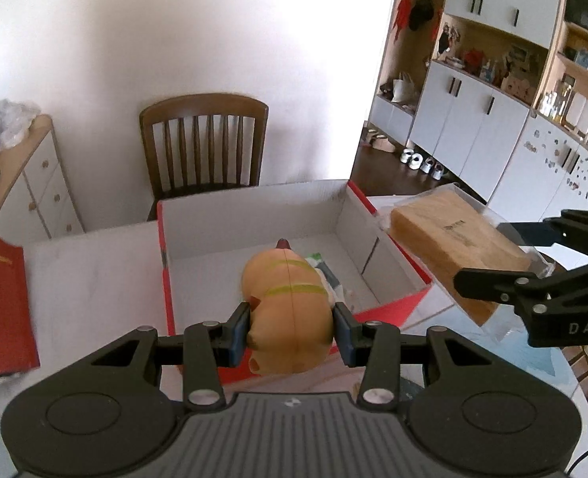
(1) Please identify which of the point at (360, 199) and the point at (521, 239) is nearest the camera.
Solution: The point at (521, 239) sits closer.
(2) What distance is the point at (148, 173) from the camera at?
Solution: It's roughly 1.029 metres from the lens.
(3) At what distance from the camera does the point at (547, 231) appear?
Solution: Looks like 0.161 metres.
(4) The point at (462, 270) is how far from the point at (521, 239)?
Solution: It's about 0.079 metres.
